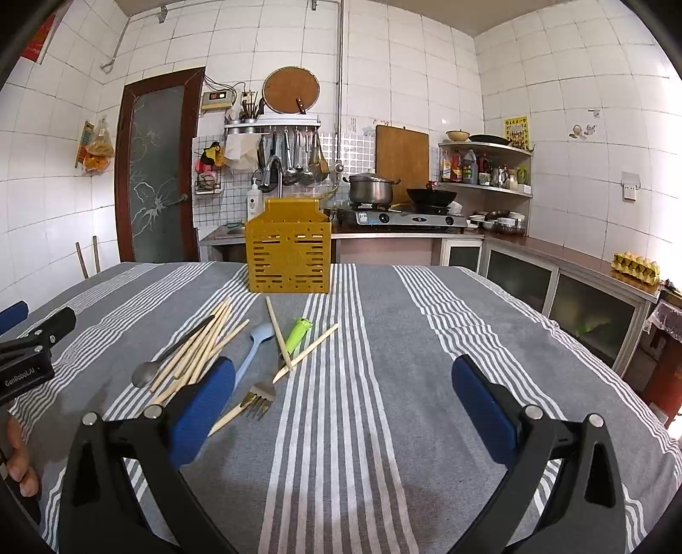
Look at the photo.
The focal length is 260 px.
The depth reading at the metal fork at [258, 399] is 21.5 cm.
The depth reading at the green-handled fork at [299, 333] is 31.7 cm.
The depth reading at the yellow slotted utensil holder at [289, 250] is 45.2 cm.
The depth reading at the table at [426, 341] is 31.0 cm.
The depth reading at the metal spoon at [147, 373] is 21.4 cm.
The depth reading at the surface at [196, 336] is 30.1 cm.
